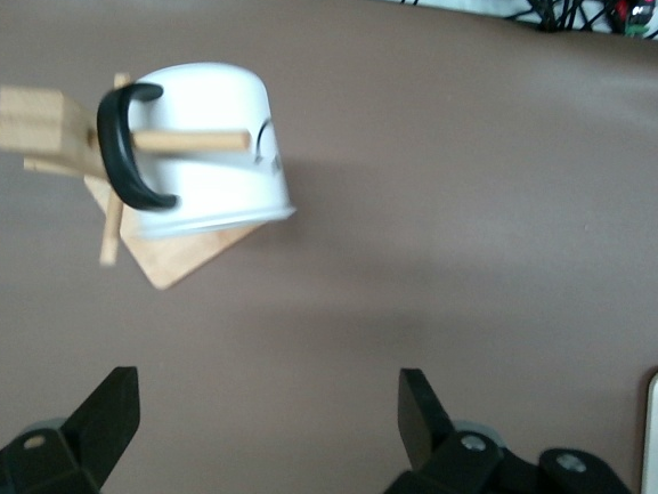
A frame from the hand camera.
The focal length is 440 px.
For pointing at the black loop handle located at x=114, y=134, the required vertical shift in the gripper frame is up.
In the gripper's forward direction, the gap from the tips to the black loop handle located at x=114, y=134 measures 41 millimeters.
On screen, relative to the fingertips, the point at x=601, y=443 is lower.
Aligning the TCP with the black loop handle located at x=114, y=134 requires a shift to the left.
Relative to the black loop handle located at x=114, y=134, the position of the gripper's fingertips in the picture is lower.
